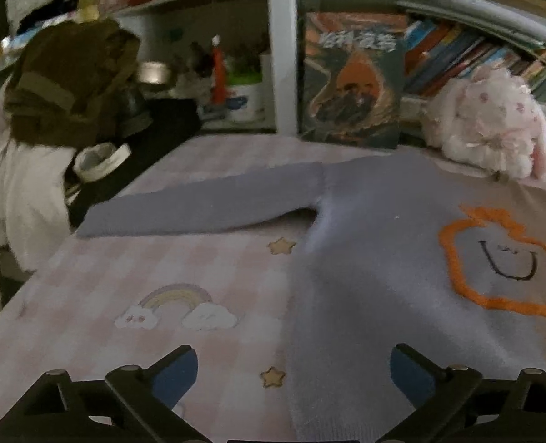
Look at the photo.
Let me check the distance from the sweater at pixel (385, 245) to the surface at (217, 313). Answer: roughly 161 millimeters
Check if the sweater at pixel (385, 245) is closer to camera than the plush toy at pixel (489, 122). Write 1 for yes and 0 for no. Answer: 1
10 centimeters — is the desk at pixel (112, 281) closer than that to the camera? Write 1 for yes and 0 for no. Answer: 0
